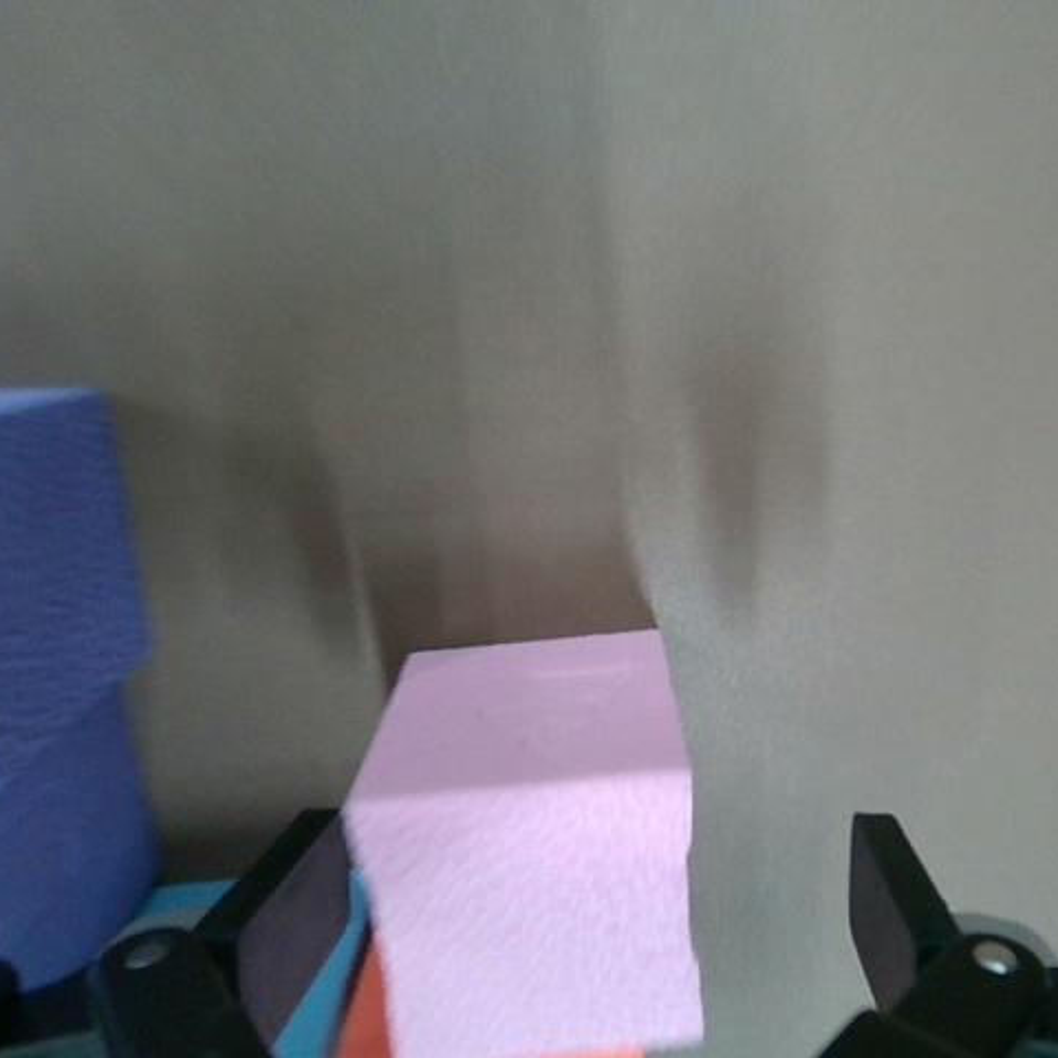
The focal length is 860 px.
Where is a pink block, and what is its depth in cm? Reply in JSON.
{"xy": [521, 799], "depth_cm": 13.5}
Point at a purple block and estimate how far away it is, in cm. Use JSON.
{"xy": [40, 589], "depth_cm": 15.4}
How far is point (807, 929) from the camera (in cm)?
23.2
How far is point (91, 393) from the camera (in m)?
0.174
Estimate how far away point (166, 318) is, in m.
0.172
